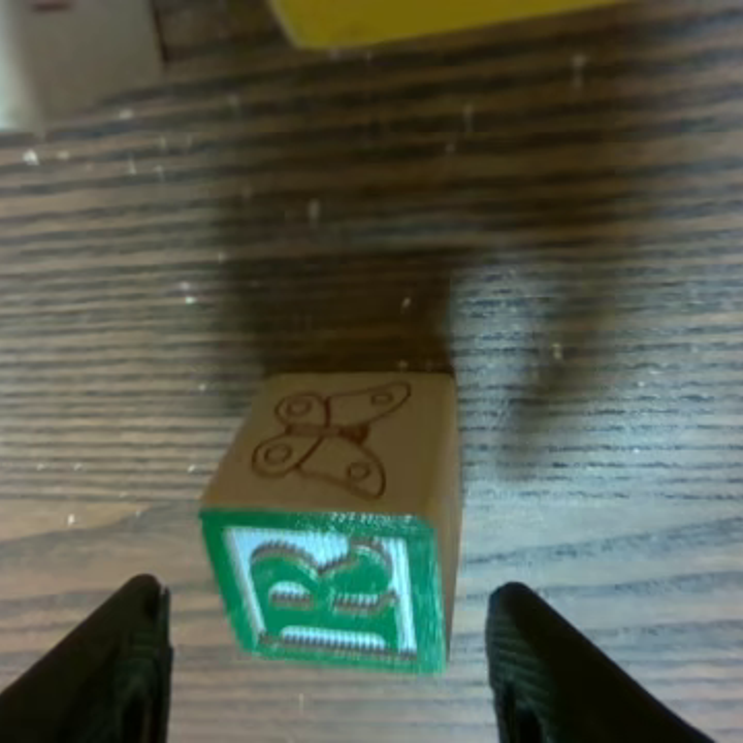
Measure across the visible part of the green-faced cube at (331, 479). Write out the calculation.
Actual size: about 4.0 cm
Endpoints: (331, 376), (331, 661)
Apparent size = 661 - 376 = 285 px
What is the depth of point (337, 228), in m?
0.09
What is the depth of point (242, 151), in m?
0.09
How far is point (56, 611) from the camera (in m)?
0.16
